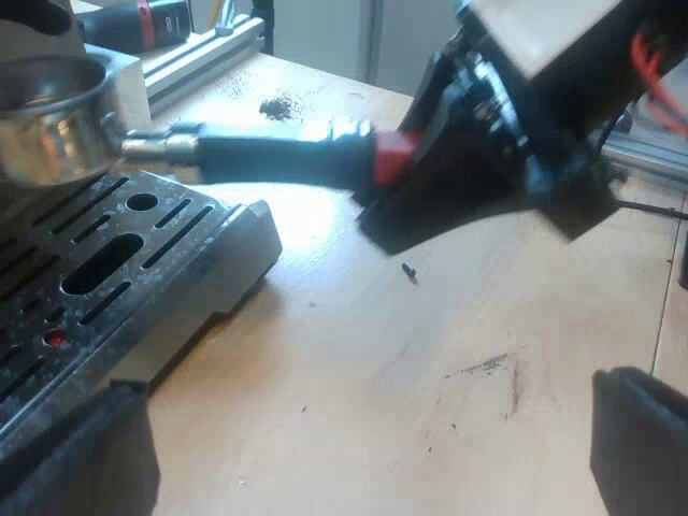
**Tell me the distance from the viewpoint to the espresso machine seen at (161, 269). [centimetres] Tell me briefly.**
The distance between the lens and the espresso machine seen at (161, 269) is 36.7 centimetres.

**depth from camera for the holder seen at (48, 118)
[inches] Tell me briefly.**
The depth of the holder seen at (48, 118) is 10.2 inches.

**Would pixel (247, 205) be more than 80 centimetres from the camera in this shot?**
nope

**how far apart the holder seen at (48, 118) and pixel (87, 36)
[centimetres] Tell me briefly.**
The distance separating the holder seen at (48, 118) and pixel (87, 36) is roughly 44.9 centimetres.

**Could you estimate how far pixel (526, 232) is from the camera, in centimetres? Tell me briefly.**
The distance from the camera to pixel (526, 232) is 51.4 centimetres.

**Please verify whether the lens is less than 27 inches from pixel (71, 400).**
yep

